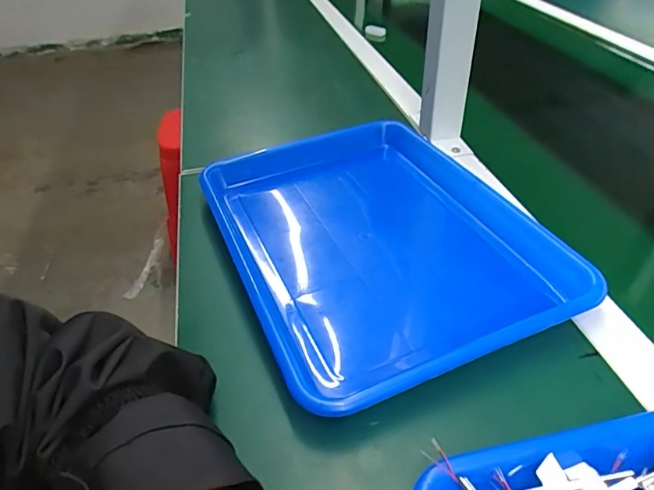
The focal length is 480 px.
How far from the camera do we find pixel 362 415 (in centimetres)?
30.9

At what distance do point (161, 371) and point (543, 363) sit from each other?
9.88 inches

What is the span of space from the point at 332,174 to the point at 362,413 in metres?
0.300

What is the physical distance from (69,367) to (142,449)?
8.0cm

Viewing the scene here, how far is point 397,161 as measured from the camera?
1.867ft

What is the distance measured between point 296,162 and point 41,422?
369 millimetres

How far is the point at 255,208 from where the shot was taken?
491 millimetres

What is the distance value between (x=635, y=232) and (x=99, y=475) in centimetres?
97.3

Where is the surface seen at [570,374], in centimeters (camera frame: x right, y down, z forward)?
(17.0, 9.1, 33.5)

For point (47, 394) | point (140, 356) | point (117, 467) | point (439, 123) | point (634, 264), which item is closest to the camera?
point (117, 467)

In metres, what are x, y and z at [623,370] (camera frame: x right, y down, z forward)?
(0.243, 0.103, 0.393)

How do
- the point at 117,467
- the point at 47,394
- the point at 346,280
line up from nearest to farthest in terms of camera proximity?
1. the point at 117,467
2. the point at 47,394
3. the point at 346,280

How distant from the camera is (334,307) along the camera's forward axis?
38.7 centimetres

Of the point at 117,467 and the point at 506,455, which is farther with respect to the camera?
the point at 506,455

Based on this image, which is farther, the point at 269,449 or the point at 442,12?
the point at 442,12

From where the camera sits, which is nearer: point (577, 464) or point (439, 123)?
point (577, 464)

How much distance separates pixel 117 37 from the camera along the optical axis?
2.452 meters

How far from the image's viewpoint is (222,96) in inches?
38.36

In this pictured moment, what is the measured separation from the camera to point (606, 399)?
0.336 metres

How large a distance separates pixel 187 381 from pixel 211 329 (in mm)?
94

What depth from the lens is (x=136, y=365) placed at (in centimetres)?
27.9

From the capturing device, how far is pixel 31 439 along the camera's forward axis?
23.9 centimetres

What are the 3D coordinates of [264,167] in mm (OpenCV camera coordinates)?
(-70, -86, 531)
